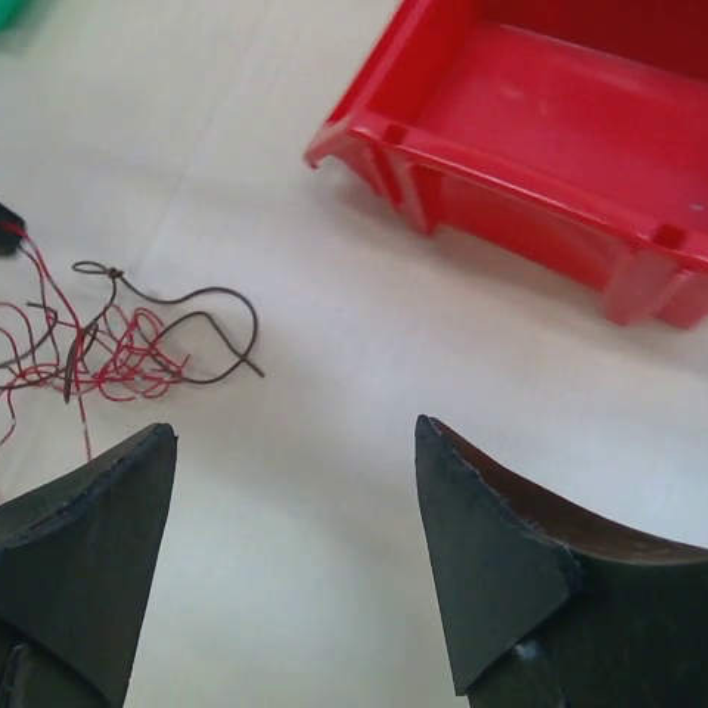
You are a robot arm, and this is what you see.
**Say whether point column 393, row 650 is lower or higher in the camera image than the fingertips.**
In the camera image, point column 393, row 650 appears lower than the fingertips.

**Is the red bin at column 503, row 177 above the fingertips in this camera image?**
Yes.

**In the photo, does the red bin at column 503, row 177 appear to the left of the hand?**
no

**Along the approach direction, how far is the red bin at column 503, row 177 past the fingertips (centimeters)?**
The red bin at column 503, row 177: 7.6 cm.

